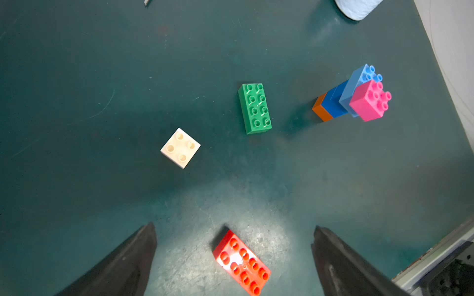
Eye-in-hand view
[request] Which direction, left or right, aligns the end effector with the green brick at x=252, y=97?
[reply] Right.
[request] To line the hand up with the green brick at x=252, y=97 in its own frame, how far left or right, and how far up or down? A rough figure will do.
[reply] Right by 2 centimeters; up by 4 centimeters.
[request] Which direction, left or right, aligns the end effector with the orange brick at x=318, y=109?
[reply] Right.
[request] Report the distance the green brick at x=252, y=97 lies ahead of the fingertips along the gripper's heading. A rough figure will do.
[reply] 16 centimeters.
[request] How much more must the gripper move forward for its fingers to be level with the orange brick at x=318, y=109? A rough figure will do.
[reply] 20 centimeters.
